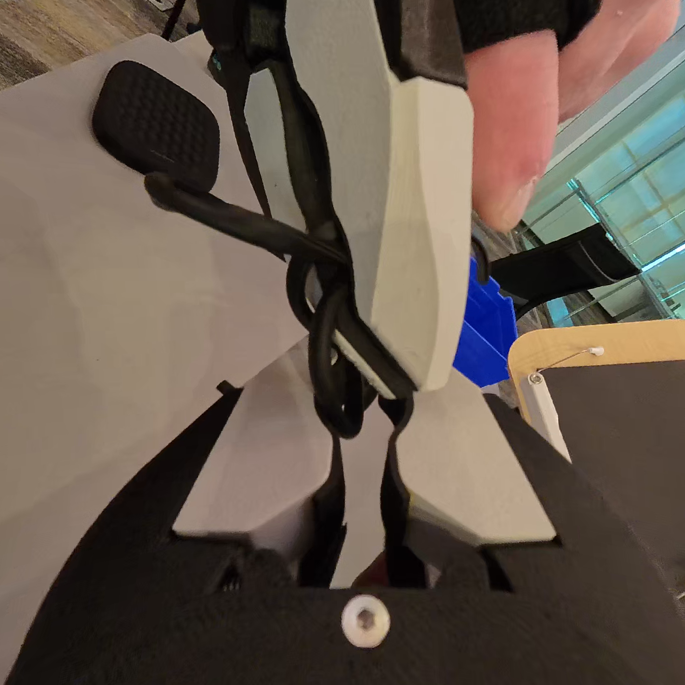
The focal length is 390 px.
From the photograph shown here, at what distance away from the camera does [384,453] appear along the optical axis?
17.50 inches

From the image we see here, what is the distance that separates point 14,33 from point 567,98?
2028 mm

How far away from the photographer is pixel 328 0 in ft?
0.23

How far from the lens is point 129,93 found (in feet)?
1.49

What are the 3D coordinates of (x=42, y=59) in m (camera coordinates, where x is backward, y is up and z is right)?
(-1.443, 0.976, -1.031)

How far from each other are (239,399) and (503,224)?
7.5cm

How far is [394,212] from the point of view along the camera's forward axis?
66 mm

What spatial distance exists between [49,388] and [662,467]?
0.48m

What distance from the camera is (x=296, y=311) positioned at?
9.0 centimetres

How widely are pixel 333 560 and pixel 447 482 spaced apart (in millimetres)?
309

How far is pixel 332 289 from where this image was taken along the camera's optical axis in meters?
0.08

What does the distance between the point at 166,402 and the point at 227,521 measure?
28.0cm

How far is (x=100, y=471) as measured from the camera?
10.52 inches

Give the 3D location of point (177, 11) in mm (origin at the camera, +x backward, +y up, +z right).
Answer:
(-1664, 1336, -660)

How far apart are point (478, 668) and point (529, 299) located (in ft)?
5.62

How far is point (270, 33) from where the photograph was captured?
0.10 metres

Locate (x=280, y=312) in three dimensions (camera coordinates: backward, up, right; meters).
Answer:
(-0.454, 0.033, -0.070)

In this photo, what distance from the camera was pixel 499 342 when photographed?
25.26 inches
